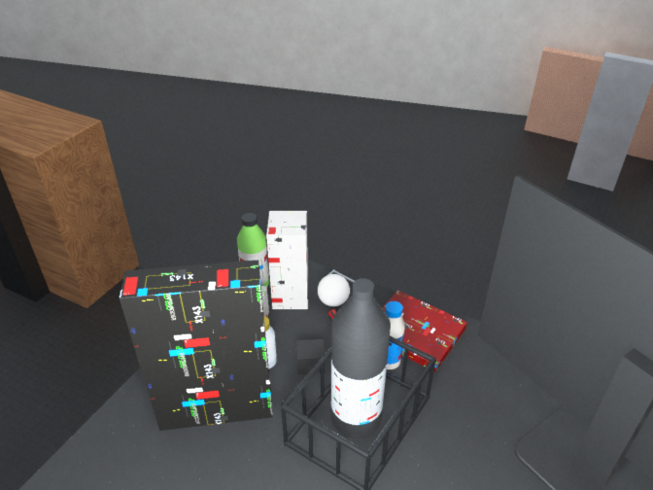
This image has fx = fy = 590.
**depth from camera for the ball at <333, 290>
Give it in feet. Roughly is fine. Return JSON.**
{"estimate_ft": 4}

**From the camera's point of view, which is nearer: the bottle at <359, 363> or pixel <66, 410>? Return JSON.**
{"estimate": "bottle at <359, 363>"}

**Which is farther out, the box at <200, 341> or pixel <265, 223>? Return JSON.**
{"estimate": "pixel <265, 223>"}

